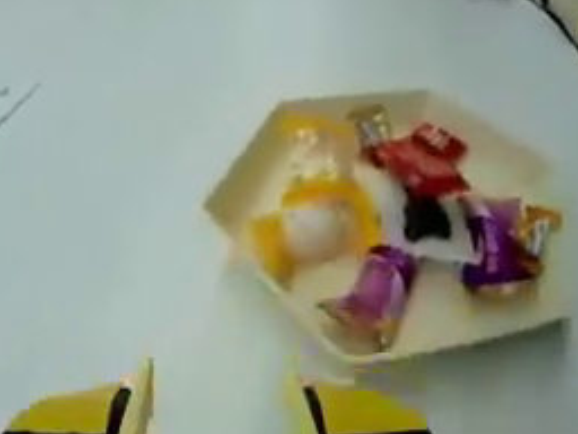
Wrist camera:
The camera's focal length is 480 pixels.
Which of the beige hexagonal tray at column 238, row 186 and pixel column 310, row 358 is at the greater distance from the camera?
The beige hexagonal tray at column 238, row 186

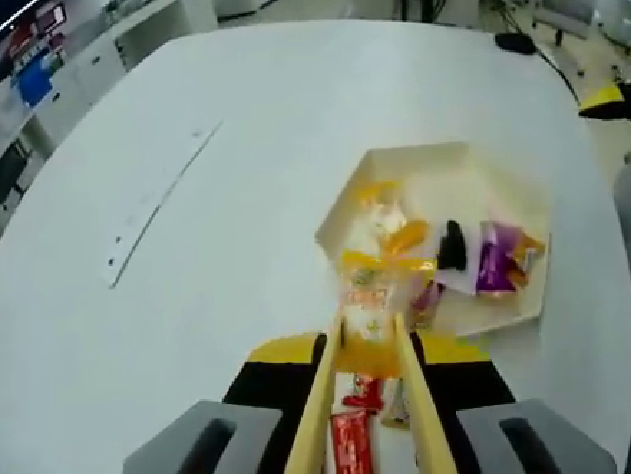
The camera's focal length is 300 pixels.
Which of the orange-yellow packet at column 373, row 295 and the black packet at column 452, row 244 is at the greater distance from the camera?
The black packet

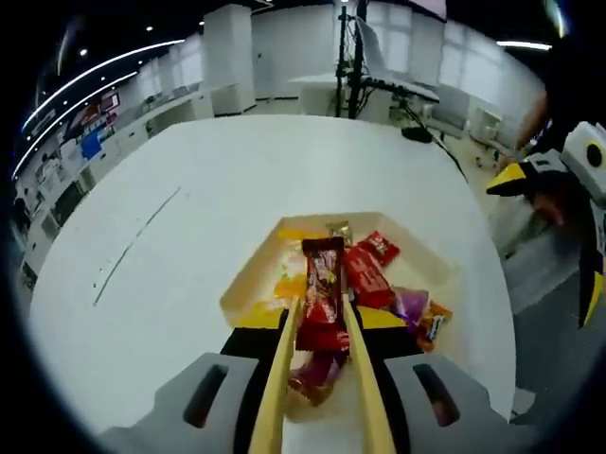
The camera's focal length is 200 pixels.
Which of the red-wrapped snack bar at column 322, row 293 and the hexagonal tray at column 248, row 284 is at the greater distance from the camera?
The hexagonal tray

